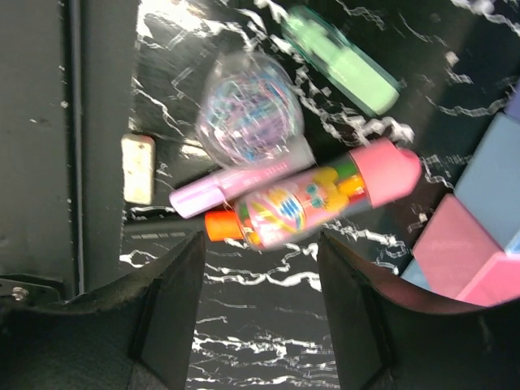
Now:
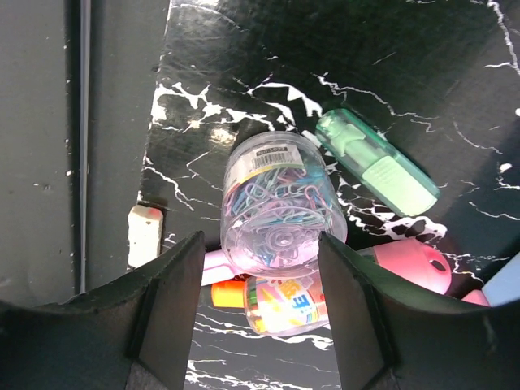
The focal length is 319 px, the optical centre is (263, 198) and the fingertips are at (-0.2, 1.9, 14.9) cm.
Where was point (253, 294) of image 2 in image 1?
[244, 209]
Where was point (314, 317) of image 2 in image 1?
[303, 221]
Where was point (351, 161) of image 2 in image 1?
[317, 59]
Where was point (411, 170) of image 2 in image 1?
[371, 63]
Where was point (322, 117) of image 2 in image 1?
[287, 18]
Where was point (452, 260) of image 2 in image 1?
[422, 164]
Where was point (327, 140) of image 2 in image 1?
[294, 40]
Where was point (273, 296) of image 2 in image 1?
[262, 205]
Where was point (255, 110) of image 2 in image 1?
[228, 18]
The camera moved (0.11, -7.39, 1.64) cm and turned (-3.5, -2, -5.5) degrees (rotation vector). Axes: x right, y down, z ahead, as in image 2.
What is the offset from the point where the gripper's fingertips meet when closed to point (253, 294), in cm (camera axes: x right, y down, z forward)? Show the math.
In image 1: (244, 209)
Lens distortion: small
Corrected for the turn = (244, 209) rotated by (3.5, 2, 5.5) degrees = (255, 188)
Disparity in y = 188 - 294 = -106 px
Pixels from centre = 188 - 198 = -10 px
Depth = (focal length * move down - pixels from centre * move ahead) / disparity = (319 * (-7.39) - (-10) * 1.64) / (-106) = (-2357.41 - (-16.4)) / (-106) = -2341.01 / (-106) = 22.1 cm
Right of the camera = (x - centre x) * depth / focal length = (253 - 263) * 22.1 / 319 = -0.7 cm
Down from the camera = (y - centre y) * depth / focal length = (294 - 198) * 22.1 / 319 = 6.7 cm
From the fingertips = (right, down, depth) - fingertips = (-0.7, 6.7, 22.1) - (-0.2, 1.9, 14.9) = (-0.5, 4.8, 7.2) cm
Would closing now pinch that exact spot? no
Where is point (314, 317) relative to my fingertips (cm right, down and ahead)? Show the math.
In image 1: (303, 221)
Lens distortion: small
Corrected for the turn = (303, 221) rotated by (3.5, 2, 5.5) degrees = (313, 206)
Disparity in y = 206 - 317 = -111 px
Pixels from centre = 206 - 198 = 8 px
Depth = (focal length * move down - pixels from centre * move ahead) / disparity = (319 * (-7.39) - 8 * 1.64) / (-111) = (-2357.41 - 13.12) / (-111) = -2370.53 / (-111) = 21.4 cm
Right of the camera = (x - centre x) * depth / focal length = (314 - 263) * 21.4 / 319 = 3.4 cm
Down from the camera = (y - centre y) * depth / focal length = (317 - 198) * 21.4 / 319 = 8.0 cm
From the fingertips = (right, down, depth) - fingertips = (3.4, 8.0, 21.4) - (-0.2, 1.9, 14.9) = (3.6, 6.1, 6.5) cm
Would closing now pinch that exact spot? no
